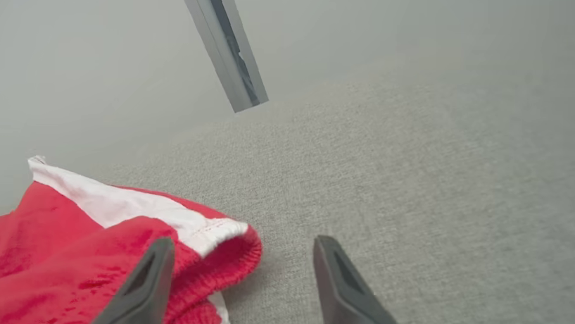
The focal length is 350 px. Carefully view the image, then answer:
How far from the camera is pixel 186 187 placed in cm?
23.1

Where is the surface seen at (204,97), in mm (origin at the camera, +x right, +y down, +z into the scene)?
(-151, -115, 632)

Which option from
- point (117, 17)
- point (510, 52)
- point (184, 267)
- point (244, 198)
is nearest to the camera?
point (184, 267)

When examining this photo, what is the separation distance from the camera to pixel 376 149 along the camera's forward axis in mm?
204

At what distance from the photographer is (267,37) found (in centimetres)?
60.1

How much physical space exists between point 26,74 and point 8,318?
0.64 metres

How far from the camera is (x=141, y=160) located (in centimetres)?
31.0

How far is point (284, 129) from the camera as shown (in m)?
0.26

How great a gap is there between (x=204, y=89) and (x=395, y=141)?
1.577 feet

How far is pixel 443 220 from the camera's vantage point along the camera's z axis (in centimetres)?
14.8

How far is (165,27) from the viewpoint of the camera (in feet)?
1.86

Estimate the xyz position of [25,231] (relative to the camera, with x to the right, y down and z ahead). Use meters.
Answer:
(-0.175, 0.045, 0.206)

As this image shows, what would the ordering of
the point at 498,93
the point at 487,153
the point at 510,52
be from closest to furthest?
the point at 487,153 < the point at 498,93 < the point at 510,52

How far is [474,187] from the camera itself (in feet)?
0.52

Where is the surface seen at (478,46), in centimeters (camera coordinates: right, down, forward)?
(13.7, -8.2, 28.5)

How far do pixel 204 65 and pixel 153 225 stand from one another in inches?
19.78

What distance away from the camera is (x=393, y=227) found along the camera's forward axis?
0.15 metres

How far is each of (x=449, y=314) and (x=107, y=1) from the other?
0.61 m

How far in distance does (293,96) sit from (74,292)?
251mm

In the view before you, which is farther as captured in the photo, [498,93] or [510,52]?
[510,52]

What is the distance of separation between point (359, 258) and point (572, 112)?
5.18 inches

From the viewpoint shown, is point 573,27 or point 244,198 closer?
point 244,198

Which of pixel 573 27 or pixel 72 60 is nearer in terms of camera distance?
pixel 573 27
